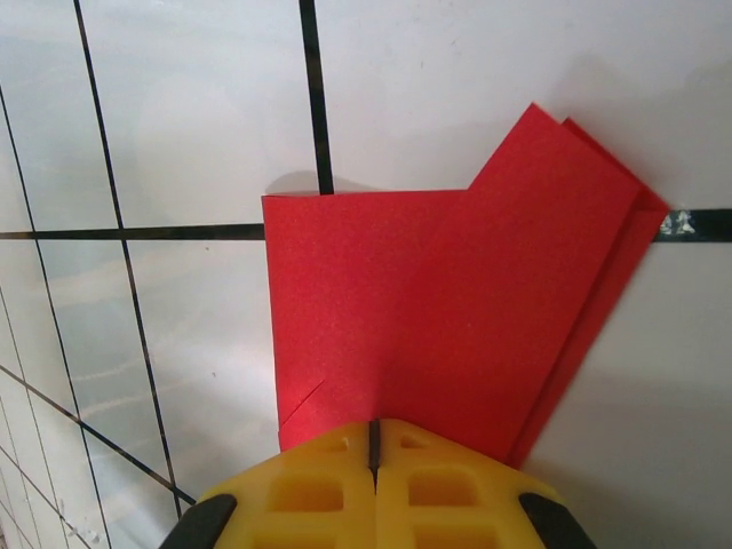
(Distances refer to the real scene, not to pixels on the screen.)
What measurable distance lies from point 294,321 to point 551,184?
2.41 inches

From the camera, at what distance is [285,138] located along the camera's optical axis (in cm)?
9.4

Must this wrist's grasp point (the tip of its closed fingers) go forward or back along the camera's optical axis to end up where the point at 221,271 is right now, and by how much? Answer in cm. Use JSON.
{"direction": "forward", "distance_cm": 2.8}

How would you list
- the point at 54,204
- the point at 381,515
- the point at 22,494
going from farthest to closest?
the point at 22,494
the point at 54,204
the point at 381,515

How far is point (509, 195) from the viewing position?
0.066 metres

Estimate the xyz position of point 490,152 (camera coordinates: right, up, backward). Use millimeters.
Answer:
(19, 19, -68)

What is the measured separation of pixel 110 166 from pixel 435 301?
127 millimetres

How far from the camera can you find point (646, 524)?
0.065 m

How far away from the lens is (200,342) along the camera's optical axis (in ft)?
0.446

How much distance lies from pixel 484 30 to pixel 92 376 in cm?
22.1

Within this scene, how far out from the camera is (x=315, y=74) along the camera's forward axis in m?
0.086

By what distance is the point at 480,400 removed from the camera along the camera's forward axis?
7.6cm

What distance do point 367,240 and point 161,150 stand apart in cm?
7.8

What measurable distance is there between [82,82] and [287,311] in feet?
0.380

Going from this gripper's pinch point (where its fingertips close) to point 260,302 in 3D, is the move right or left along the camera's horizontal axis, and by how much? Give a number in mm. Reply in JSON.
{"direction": "left", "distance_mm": 28}

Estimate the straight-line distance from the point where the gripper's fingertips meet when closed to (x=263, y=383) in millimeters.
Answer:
40

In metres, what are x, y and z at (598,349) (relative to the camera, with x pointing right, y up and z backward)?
(0.033, -0.010, -0.064)

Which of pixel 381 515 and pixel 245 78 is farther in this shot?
pixel 245 78

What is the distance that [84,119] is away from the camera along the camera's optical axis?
0.507 feet

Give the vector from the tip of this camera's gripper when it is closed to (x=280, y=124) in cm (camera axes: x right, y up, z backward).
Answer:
(-2.0, 6.7, -0.1)

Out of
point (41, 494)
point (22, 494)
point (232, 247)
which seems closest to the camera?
point (232, 247)

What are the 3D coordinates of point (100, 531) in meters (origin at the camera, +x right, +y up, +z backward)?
(-0.155, -0.147, -0.261)

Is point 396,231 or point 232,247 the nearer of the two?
point 396,231

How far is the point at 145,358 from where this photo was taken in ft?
0.540

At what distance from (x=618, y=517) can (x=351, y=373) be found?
5.1 cm

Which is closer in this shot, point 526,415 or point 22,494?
point 526,415

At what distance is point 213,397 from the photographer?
0.454 ft
